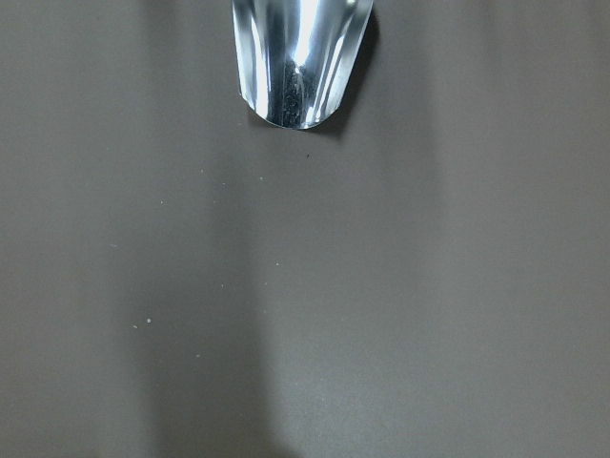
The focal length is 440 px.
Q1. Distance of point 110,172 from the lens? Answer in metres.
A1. Around 0.326 metres.

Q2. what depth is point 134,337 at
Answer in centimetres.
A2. The camera is 32.4 centimetres from point 134,337.

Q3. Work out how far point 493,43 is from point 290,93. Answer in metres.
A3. Approximately 0.152 metres.

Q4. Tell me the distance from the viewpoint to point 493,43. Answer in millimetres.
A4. About 318 millimetres.

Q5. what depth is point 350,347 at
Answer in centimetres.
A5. Maybe 31.8 centimetres.

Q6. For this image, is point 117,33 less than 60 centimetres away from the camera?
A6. yes

